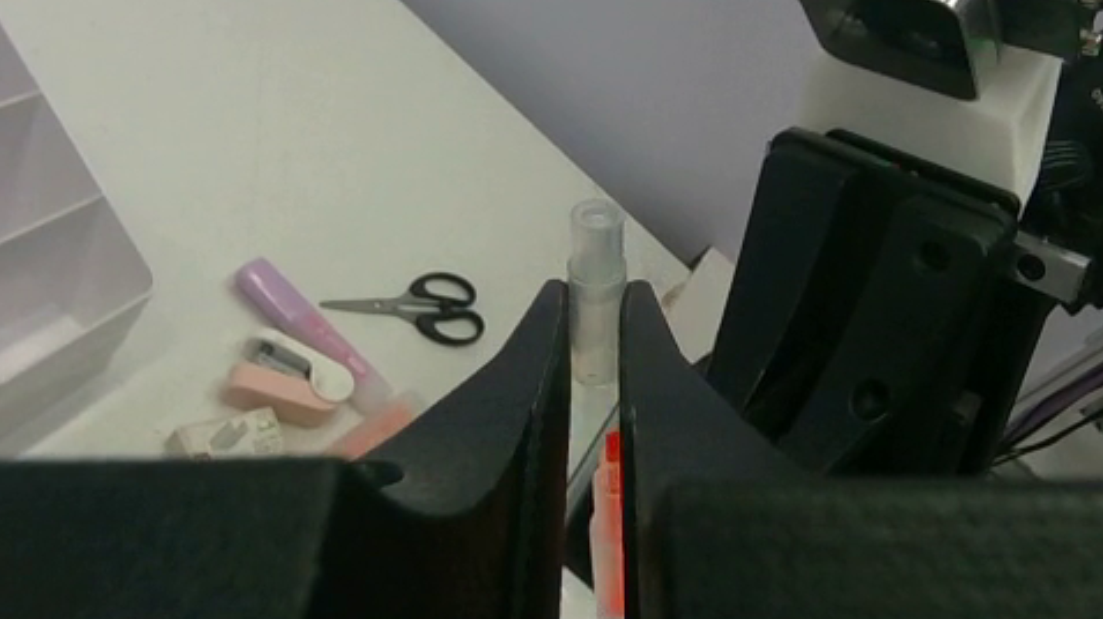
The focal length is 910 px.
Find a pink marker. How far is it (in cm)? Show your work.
Position in the image: (262, 285)
Edge pixels: (244, 267), (383, 406)
Apparent span = sqrt((383 - 244)^2 + (406 - 267)^2) = 197 px
True span ≈ 11.8 cm
Distance from the camera = focal length * true span / apparent span = 910 * 11.8 / 197 = 54.5 cm
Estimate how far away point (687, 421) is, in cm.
8.7
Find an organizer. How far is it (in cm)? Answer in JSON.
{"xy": [15, 273], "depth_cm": 41.0}
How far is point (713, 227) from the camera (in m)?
0.87
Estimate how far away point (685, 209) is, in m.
0.87
